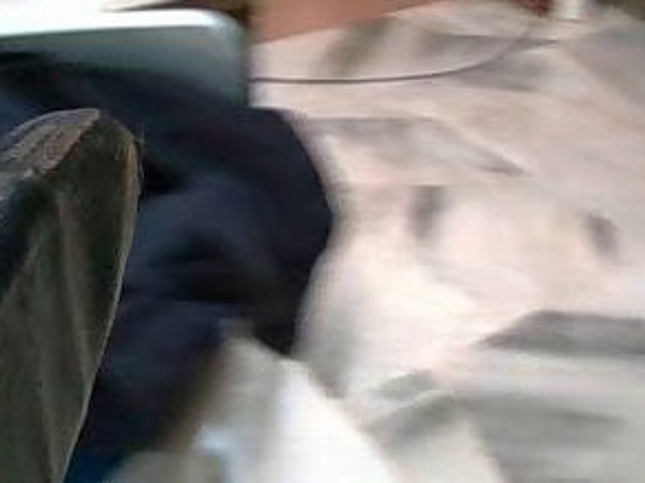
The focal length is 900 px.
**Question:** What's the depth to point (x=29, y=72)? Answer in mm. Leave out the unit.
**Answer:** 478

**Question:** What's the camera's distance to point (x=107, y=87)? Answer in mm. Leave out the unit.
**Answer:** 514

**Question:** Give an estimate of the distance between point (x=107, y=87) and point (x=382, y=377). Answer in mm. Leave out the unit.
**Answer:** 754

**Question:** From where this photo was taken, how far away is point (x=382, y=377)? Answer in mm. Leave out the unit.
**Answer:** 1192

